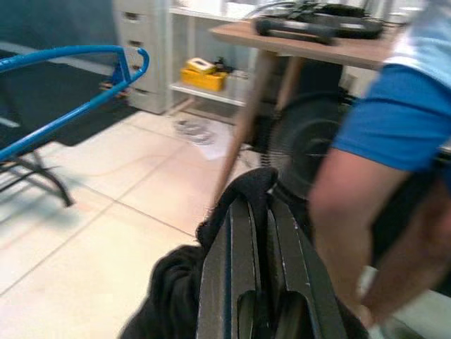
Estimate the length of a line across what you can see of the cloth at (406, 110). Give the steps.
True span ≈ 14.6 cm
Endpoints: (379, 162), (426, 75)
Span in the image = √((426 - 379)² + (162 - 75)²) = 99 px
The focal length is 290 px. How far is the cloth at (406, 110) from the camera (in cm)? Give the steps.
Depth = focal length · true span / span in the image = 290 · 14.6 / 99 = 42.8 cm
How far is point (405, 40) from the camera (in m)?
0.476
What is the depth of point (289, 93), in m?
1.238
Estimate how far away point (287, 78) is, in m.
1.193
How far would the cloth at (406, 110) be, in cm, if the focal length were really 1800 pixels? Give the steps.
Depth = focal length · true span / span in the image = 1800 · 14.6 / 99 = 265.5 cm
